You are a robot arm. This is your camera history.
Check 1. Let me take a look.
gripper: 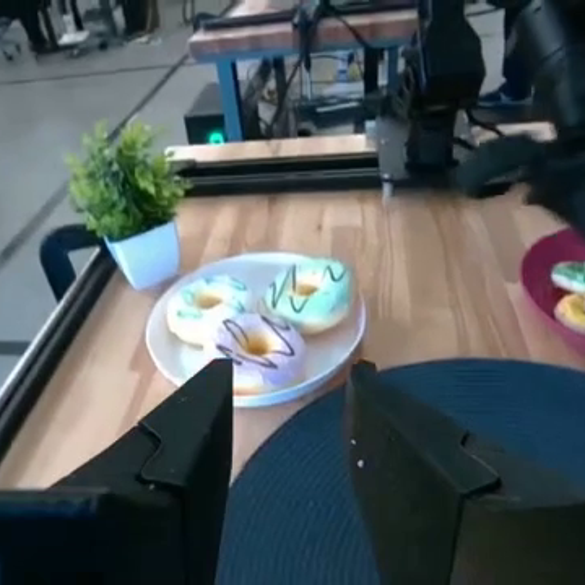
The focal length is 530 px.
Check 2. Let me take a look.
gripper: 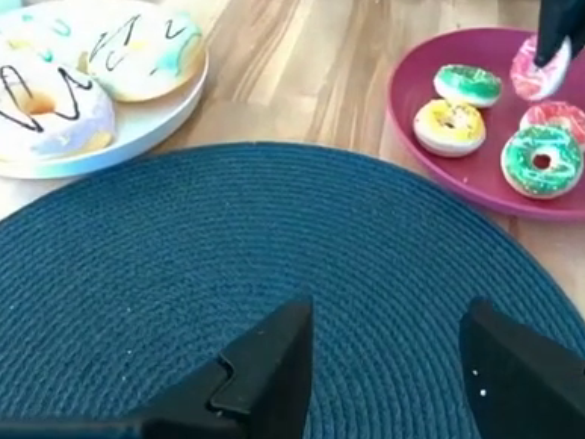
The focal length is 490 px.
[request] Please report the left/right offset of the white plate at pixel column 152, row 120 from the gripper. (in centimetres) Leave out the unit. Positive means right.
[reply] -15.0
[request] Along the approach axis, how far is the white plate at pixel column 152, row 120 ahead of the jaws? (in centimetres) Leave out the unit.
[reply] 25.0
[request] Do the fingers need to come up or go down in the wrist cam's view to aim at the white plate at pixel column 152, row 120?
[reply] up
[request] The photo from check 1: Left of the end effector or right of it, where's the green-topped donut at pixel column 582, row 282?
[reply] right
